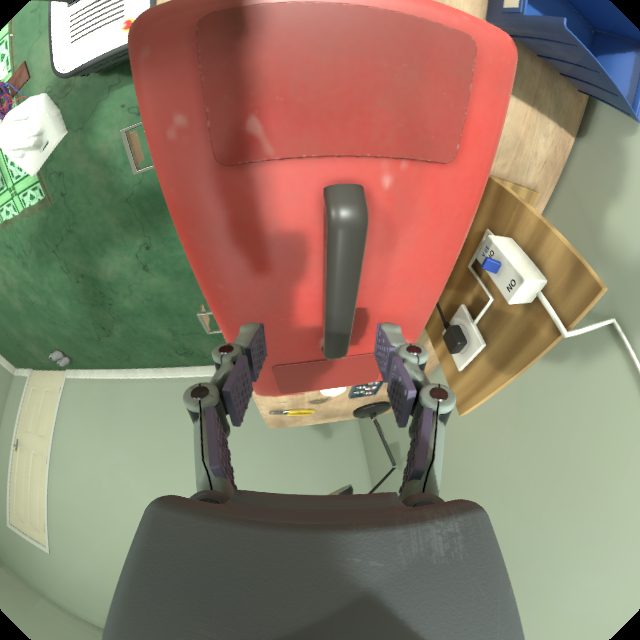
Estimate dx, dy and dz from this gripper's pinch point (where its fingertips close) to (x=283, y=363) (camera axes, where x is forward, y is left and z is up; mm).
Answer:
(126, 38, -27)

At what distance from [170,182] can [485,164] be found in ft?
0.589

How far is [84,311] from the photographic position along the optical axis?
134.6 cm

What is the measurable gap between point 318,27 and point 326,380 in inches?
12.50

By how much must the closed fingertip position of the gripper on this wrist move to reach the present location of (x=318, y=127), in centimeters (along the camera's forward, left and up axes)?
(-4.2, 0.1, 10.6)

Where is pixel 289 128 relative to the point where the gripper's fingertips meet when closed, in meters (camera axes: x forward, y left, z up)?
(-0.044, 0.014, 0.105)

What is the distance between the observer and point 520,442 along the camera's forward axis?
0.431m

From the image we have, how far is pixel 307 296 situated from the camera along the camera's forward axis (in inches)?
7.50

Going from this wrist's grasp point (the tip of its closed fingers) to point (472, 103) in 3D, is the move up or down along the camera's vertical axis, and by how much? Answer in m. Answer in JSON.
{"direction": "up", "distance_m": 0.132}

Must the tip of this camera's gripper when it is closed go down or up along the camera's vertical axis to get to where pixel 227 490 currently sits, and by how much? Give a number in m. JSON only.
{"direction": "down", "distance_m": 0.033}

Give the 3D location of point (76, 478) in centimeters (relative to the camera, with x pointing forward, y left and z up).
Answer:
(126.8, 218.1, -142.0)

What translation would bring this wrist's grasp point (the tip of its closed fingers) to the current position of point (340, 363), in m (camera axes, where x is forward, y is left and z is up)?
(0.140, -0.022, -0.029)

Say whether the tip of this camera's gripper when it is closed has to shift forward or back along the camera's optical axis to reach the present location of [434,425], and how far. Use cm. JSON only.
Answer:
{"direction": "back", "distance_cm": 6.2}

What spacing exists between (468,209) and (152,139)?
7.45 inches

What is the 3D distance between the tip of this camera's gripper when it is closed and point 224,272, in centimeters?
8.2

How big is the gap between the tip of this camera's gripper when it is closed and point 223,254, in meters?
0.083

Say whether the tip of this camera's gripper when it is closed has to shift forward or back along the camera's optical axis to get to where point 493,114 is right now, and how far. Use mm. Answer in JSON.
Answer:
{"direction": "back", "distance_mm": 50}

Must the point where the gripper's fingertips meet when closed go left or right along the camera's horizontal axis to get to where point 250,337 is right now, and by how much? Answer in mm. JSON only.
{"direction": "left", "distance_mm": 36}

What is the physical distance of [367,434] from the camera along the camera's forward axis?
1.697 metres

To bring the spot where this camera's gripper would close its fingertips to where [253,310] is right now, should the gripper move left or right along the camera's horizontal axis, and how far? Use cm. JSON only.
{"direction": "left", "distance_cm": 5.1}
